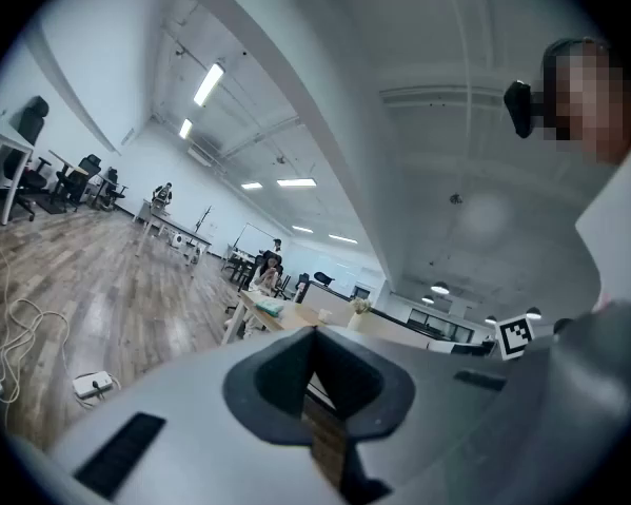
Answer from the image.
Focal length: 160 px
I'd like the distance from the camera to the distance @ (271, 308).
A) 4.3 ft B) 2.8 ft C) 6.6 ft
B
Need depth of point (288, 225) from the camera.
A) 49.5 ft B) 34.2 ft C) 23.7 ft
C
Determine whether point (298, 245) is positioned at a distance of less than 18 ft from the camera.
A) Yes B) No
B
Give me the depth of point (270, 277).
A) 12.1 ft B) 7.9 ft C) 5.2 ft
B
